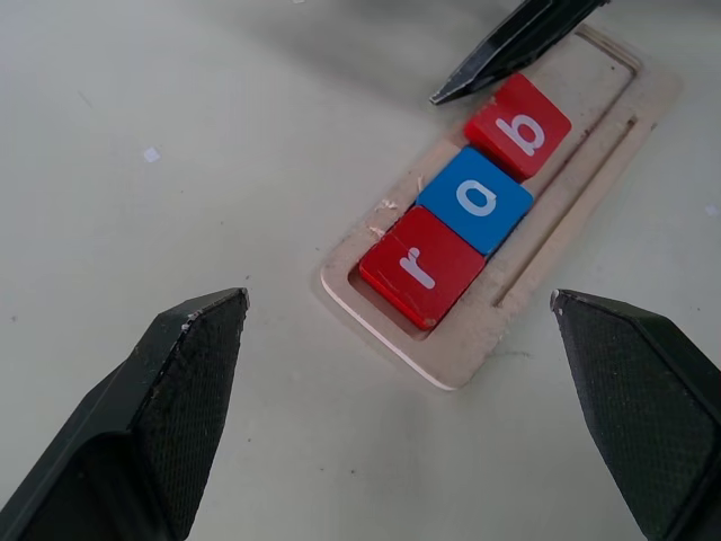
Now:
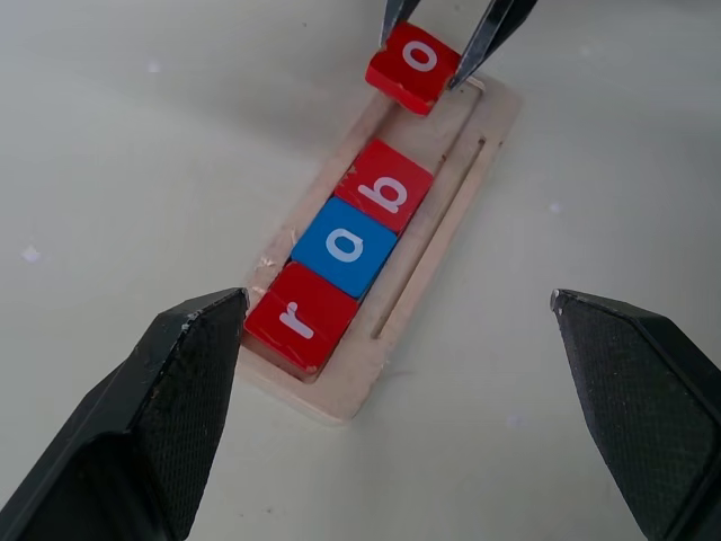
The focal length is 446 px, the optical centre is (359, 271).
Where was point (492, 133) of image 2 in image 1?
[645, 113]
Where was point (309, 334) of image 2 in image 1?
[430, 284]
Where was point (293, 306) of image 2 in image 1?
[415, 251]
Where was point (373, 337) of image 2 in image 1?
[493, 305]
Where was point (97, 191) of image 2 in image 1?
[222, 103]
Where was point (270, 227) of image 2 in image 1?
[395, 169]
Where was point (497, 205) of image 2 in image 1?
[643, 190]
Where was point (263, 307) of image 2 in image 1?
[381, 248]
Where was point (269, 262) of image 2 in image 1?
[391, 204]
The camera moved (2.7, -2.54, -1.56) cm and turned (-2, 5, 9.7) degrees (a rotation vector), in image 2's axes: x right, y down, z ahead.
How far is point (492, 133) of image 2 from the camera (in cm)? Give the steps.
Match in image 1: (645, 113)
Lens distortion: small
Corrected for the turn = (645, 113) rotated by (2, -5, -9.7) degrees = (566, 62)
Parallax in x = 566 - 492 = 74 px
Pixels from centre = 566 - 359 = 207 px
Depth = (focal length × move right - pixels from centre × move ahead) / parallax = (446 × 2.7 - 207 × (-1.56)) / 74 = (1204.2 - (-322.92)) / 74 = 1527.12 / 74 = 20.6 cm
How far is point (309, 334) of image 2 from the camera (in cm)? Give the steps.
Match in image 1: (430, 284)
Lens distortion: small
Corrected for the turn = (430, 284) rotated by (2, -5, -9.7) degrees = (391, 260)
Parallax in x = 391 - 309 = 82 px
Pixels from centre = 391 - 359 = 32 px
Depth = (focal length × move right - pixels from centre × move ahead) / parallax = (446 × 2.7 - 32 × (-1.56)) / 82 = (1204.2 - (-49.92)) / 82 = 1254.12 / 82 = 15.3 cm
